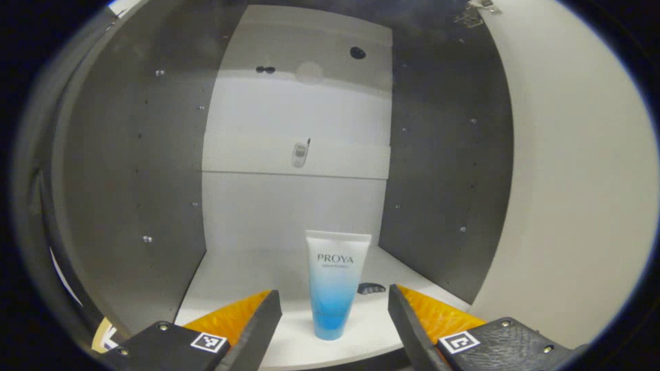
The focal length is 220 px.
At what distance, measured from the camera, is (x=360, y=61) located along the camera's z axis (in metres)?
0.442

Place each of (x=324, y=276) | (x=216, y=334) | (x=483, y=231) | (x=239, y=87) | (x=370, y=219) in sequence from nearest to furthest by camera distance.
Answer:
(x=216, y=334), (x=324, y=276), (x=483, y=231), (x=239, y=87), (x=370, y=219)

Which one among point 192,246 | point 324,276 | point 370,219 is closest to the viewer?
point 324,276

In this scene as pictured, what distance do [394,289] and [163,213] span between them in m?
0.252

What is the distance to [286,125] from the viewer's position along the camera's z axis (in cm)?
40.8

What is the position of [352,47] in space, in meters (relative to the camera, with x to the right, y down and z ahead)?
(0.053, -0.380, 0.431)

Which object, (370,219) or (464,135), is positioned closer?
(464,135)

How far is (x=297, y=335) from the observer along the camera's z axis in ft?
0.623

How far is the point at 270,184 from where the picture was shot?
411mm

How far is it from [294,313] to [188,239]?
0.201m

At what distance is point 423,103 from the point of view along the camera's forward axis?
1.204 ft

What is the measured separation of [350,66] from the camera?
43.6cm

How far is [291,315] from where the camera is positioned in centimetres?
22.9

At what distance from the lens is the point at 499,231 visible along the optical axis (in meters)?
0.213

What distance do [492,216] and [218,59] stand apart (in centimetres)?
55.2

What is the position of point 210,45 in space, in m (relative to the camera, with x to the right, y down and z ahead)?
(-0.199, -0.264, 0.250)

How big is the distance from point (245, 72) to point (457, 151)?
0.425m

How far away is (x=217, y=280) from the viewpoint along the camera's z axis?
279 mm

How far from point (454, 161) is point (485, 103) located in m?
0.117

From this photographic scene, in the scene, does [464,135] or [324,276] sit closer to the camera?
[324,276]

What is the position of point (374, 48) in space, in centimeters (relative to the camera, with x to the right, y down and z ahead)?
(11.2, -39.7, 44.9)

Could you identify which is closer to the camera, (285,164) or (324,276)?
(324,276)

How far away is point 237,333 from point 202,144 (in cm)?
37.4
